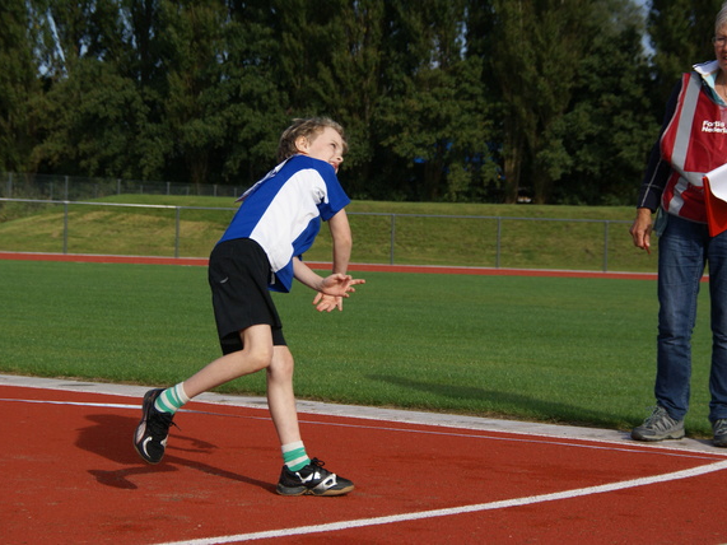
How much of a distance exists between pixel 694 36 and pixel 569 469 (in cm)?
5116

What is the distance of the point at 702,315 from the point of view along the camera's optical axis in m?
17.7

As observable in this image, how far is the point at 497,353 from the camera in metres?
11.1

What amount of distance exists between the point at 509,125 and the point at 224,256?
54.3m

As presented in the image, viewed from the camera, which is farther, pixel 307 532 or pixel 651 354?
pixel 651 354

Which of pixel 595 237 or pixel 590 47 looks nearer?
pixel 595 237

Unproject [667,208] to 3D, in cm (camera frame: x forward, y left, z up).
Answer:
(632, -188, 40)

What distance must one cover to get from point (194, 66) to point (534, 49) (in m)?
21.1

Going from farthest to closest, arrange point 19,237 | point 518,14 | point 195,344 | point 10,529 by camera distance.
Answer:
1. point 518,14
2. point 19,237
3. point 195,344
4. point 10,529

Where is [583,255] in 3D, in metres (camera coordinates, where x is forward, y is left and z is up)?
(37.71, -8.10, 0.63)

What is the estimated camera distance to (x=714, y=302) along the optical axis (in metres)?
6.28

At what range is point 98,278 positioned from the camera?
22.2 m

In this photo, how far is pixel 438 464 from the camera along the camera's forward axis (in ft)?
18.0

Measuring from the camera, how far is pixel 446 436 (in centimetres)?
633

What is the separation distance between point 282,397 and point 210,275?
0.67 m

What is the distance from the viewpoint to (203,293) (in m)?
18.9

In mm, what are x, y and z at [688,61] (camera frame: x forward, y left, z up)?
(52535, -16650, 10806)

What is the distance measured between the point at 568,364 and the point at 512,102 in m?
47.9

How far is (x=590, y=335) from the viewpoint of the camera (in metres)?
13.4

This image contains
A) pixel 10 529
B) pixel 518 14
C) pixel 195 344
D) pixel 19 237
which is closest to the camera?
pixel 10 529

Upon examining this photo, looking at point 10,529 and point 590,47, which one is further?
point 590,47

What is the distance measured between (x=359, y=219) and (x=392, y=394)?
107ft

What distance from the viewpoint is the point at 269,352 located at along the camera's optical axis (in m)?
4.80
